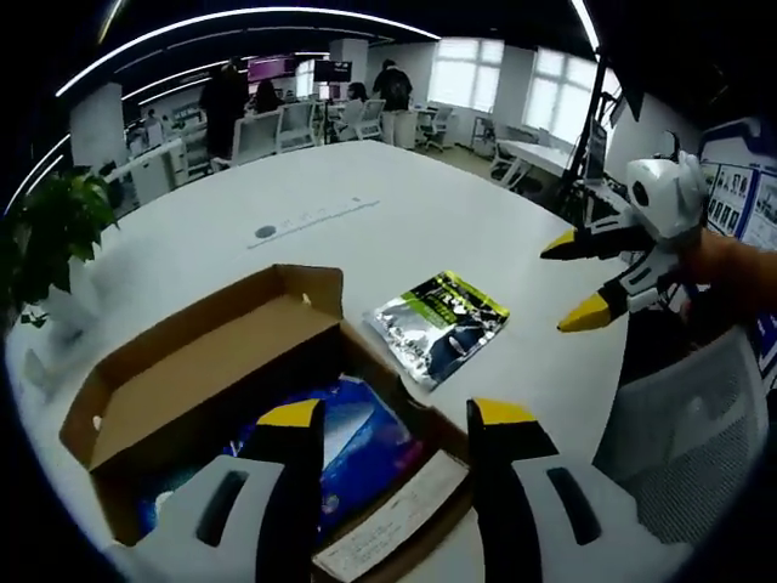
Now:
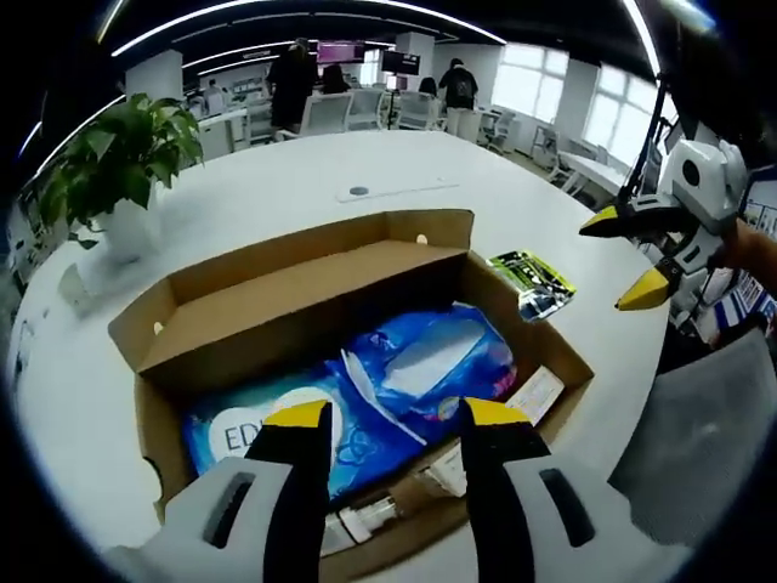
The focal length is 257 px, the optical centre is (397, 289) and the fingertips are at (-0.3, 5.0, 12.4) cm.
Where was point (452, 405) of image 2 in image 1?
[333, 500]
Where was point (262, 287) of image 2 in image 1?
[180, 365]
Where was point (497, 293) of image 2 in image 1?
[381, 368]
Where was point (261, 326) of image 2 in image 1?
[174, 421]
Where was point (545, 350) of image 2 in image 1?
[443, 433]
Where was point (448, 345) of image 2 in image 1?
[332, 431]
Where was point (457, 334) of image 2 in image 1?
[341, 418]
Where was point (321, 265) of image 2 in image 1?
[227, 334]
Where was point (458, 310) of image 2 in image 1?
[344, 386]
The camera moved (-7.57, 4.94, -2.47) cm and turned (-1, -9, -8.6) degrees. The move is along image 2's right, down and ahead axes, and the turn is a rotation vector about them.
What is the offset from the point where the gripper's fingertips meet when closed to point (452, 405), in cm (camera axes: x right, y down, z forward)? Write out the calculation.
In image 1: (333, 500)
Lens distortion: too large to triangulate
Depth: about 15.5 cm
Right of the camera: about 3.6 cm
Down from the camera: about 7.7 cm
Offset = (right, down, depth) - fingertips = (3.6, 7.7, 15.5) - (-0.3, 5.0, 12.4) = (3.9, 2.7, 3.1) cm
Between the fingers? no
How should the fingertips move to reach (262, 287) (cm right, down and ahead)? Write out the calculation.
In image 1: (180, 365)
Lens distortion: too large to triangulate
Depth: about 22.7 cm
Right of the camera: about -13.2 cm
Down from the camera: about -0.2 cm
Offset = (right, down, depth) - fingertips = (-13.2, -0.2, 22.7) - (-0.3, 5.0, 12.4) = (-12.9, -5.2, 10.3) cm
Between the fingers? no
